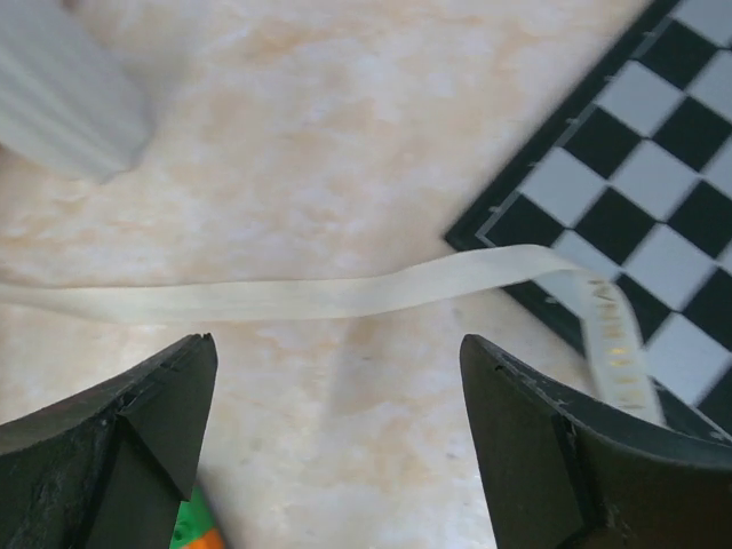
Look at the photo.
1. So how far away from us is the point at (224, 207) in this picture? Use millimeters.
319 mm.
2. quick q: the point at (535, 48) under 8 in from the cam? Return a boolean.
False
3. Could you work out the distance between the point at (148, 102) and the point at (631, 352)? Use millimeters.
340 mm.
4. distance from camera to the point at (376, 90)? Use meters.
0.328 m.
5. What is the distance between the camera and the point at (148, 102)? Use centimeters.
33.6 cm.
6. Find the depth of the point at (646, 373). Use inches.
10.4 in.
